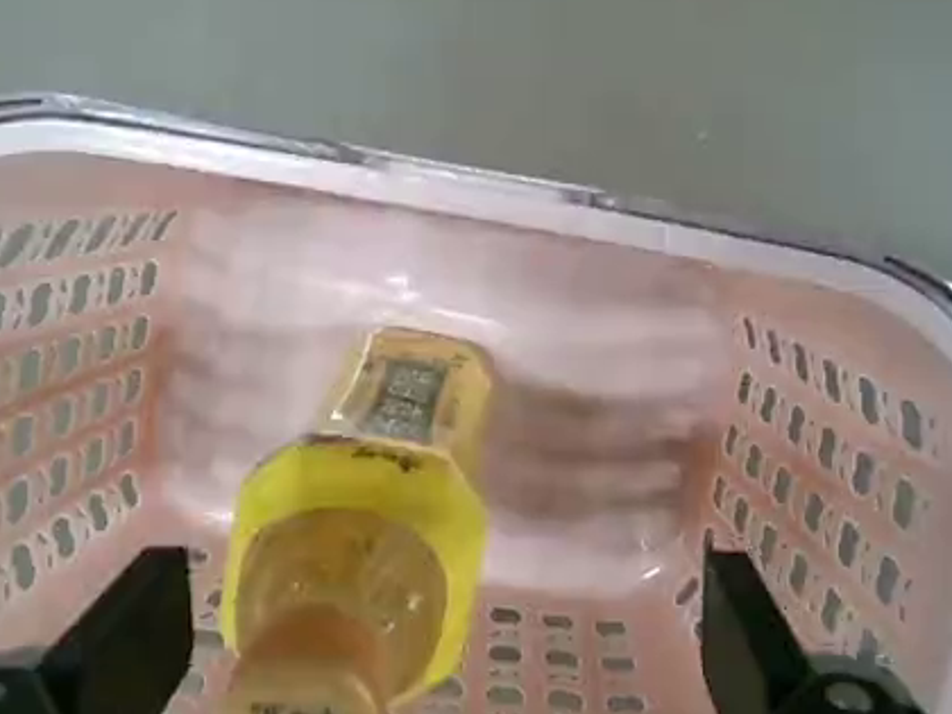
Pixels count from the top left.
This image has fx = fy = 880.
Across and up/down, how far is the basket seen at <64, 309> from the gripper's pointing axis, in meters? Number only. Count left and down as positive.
+0.137, -0.023
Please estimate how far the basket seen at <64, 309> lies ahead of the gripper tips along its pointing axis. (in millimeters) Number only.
135
